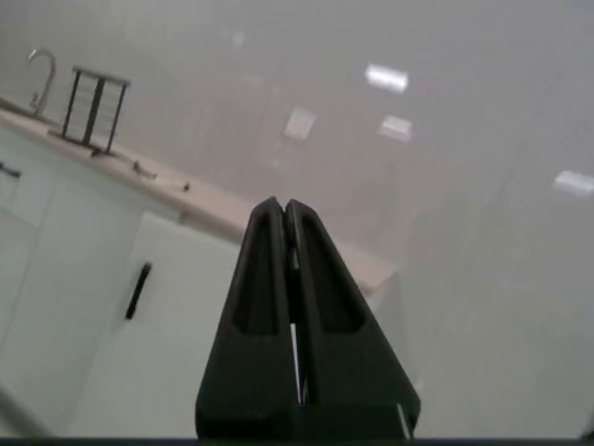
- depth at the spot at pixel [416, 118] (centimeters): 128.6
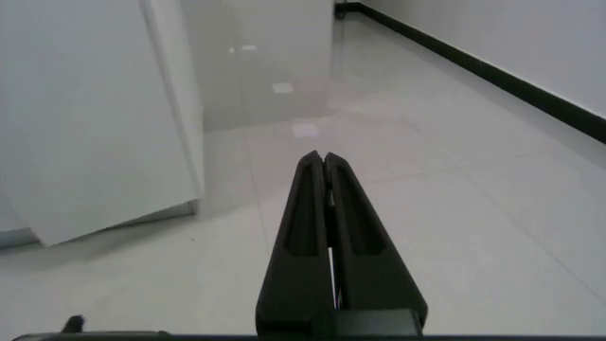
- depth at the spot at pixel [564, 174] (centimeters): 106.6
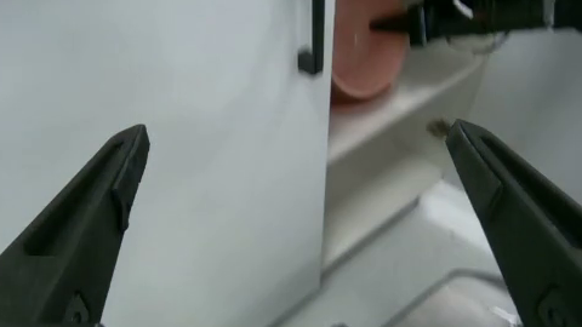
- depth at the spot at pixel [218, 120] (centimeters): 31.1
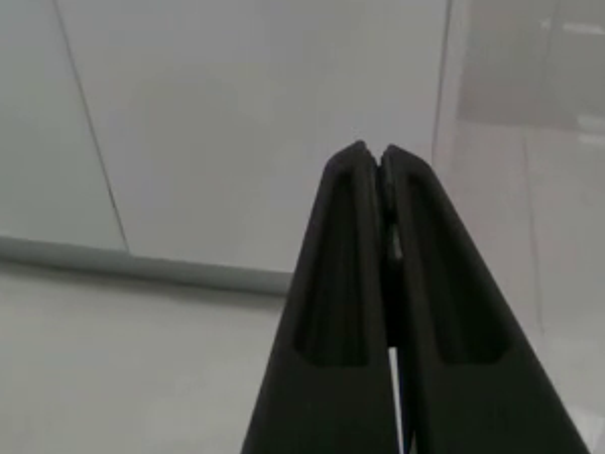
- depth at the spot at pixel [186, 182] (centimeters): 79.4
